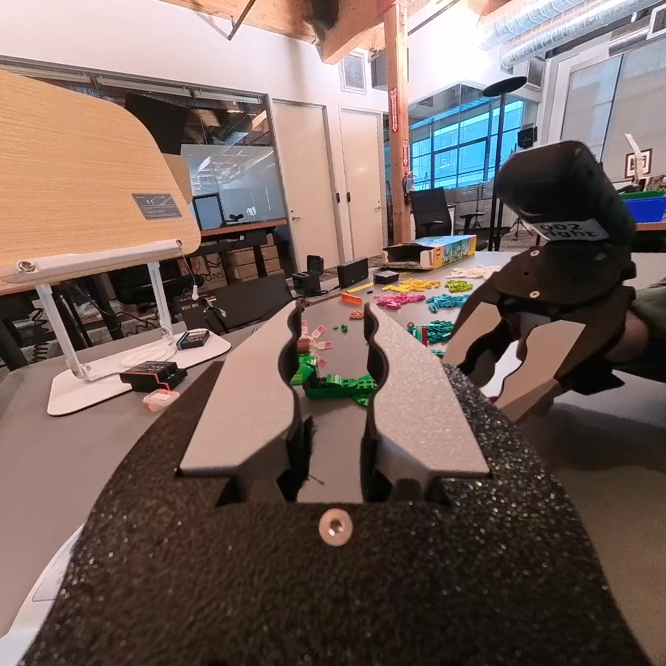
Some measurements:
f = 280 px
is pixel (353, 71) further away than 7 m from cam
No
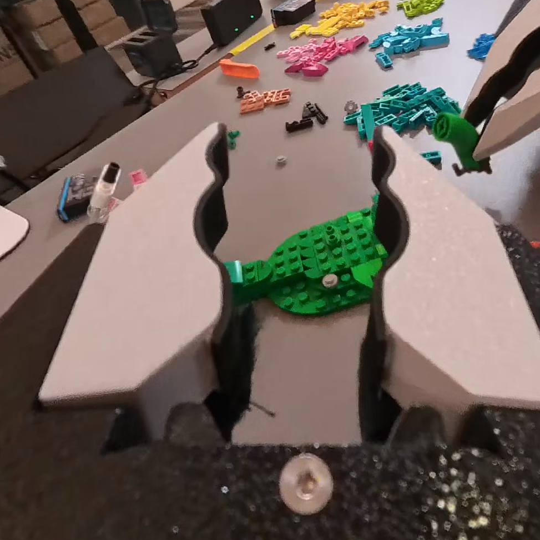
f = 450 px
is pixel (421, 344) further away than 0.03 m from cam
Yes
